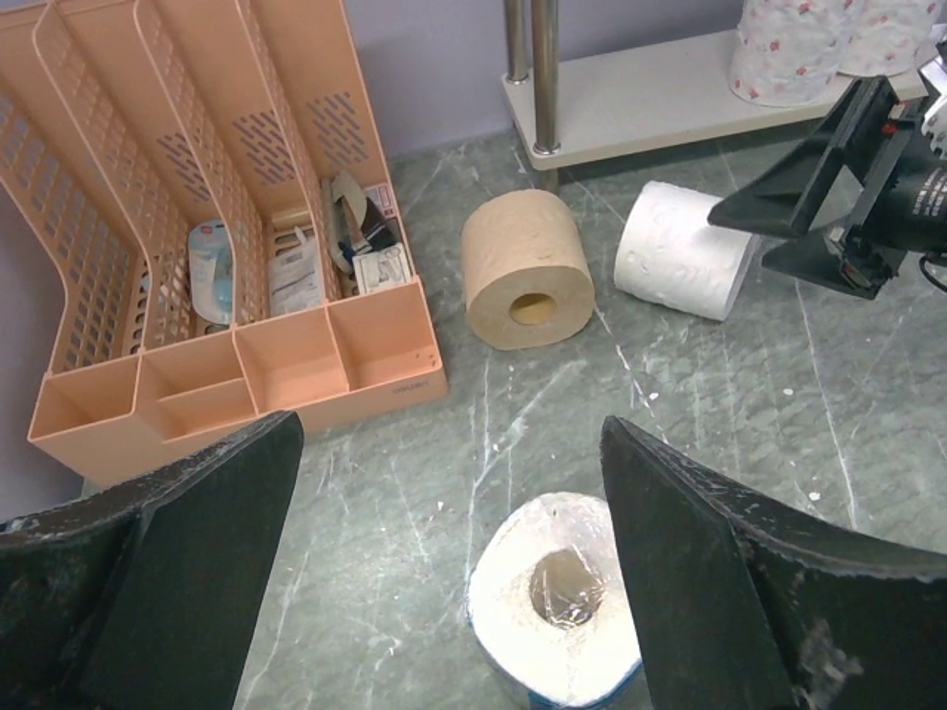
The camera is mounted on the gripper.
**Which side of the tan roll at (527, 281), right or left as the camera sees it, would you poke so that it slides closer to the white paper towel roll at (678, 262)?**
Left.

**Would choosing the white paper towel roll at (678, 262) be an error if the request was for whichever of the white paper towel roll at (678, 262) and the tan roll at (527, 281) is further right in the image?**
No.

